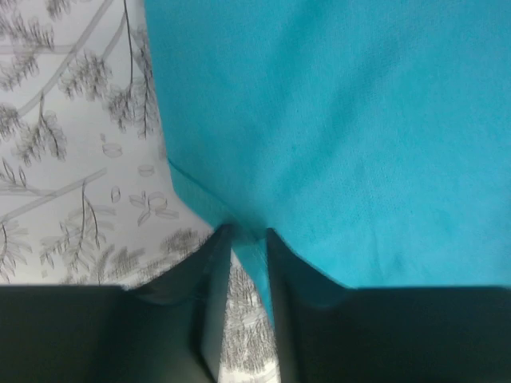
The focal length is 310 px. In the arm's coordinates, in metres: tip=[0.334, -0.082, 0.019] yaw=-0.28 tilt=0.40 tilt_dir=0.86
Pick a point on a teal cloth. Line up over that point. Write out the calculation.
Teal cloth: at (339, 124)
Where the gripper would land: (245, 227)
Gap right in the image ≈ 0.039 m
Gap up in the image ≈ 0.051 m
Image right, in the arm's axes = (cos(yaw), sin(yaw)) = (cos(-0.28), sin(-0.28)) = (0.961, -0.276)
Image up, in the arm's axes = (-sin(yaw), cos(yaw)) = (0.276, 0.961)
Move = gap right × image right + gap up × image up = 0.039 × (0.961, -0.276) + 0.051 × (0.276, 0.961) = (0.052, 0.038) m
Target = tip + move = (0.334, -0.082) + (0.052, 0.038) = (0.386, -0.044) m
Distance to move = √(0.052² + 0.038²) = 0.064 m
Already lined up (within 0.02 m)? 0.064 ≥ 0.02, so no
